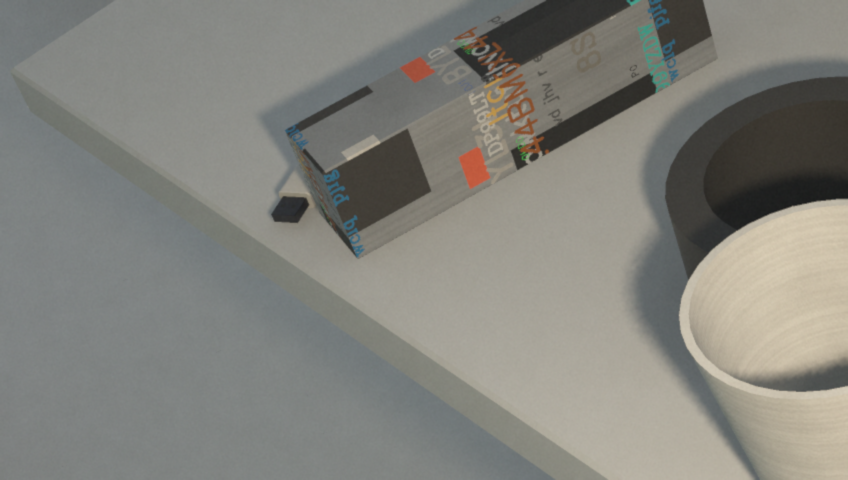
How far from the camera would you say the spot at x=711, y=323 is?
677 mm
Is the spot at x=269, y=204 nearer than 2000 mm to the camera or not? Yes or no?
Yes
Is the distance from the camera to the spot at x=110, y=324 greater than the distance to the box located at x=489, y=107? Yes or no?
Yes
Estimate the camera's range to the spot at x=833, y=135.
789 mm
